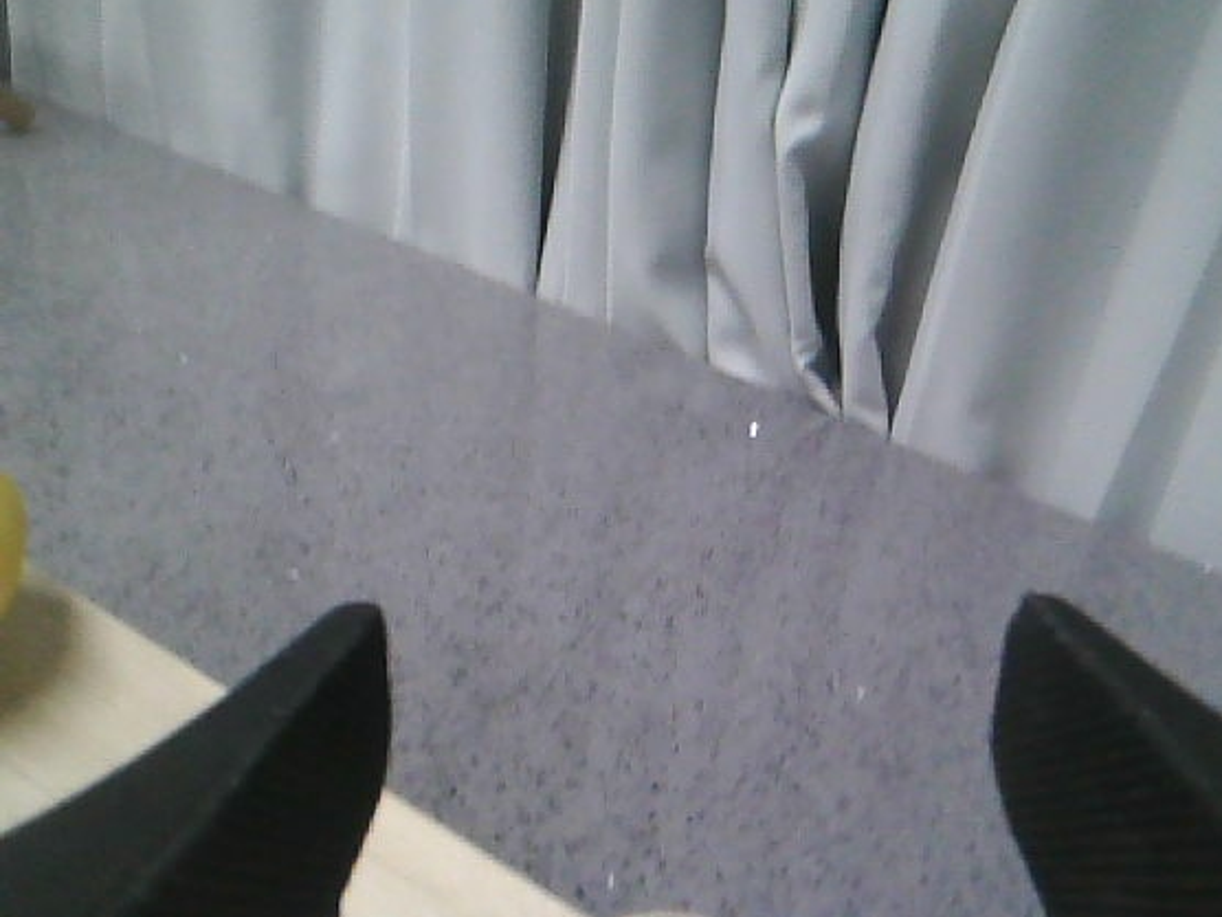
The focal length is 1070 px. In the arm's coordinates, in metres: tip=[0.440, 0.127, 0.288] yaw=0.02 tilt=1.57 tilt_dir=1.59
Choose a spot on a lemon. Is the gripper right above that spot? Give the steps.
Lemon: pixel (12, 548)
Spot straight below the gripper: below the picture
Error right in the picture ≈ -0.162 m
Error up in the picture ≈ 0.143 m
Picture right, in the arm's axes = (cos(yaw), sin(yaw)) = (cos(0.02), sin(0.02)) = (1.000, 0.020)
Picture up, in the arm's axes = (-sin(yaw), cos(yaw)) = (-0.020, 1.000)
Move = error right × picture right + error up × picture up = -0.162 × (1.000, 0.020) + 0.143 × (-0.020, 1.000) = (-0.165, 0.140) m
New position = tip + move = (0.440, 0.127) + (-0.165, 0.140) = (0.275, 0.267) m
Length of the move = √((-0.165)² + 0.140²) = 0.216 m
Lined up (within 0.02 m)? 0.216 ≥ 0.02, so no
